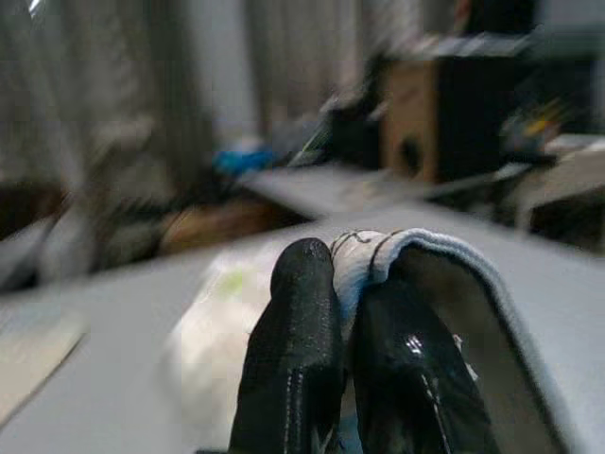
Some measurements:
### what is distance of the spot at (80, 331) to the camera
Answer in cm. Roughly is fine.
53 centimeters

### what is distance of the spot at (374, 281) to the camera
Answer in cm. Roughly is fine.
7 centimeters

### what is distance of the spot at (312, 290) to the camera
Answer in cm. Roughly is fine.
7 centimeters

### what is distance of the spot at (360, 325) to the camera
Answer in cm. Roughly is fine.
7 centimeters

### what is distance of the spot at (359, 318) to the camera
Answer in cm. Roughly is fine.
7 centimeters

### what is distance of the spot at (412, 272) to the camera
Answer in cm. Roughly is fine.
8 centimeters

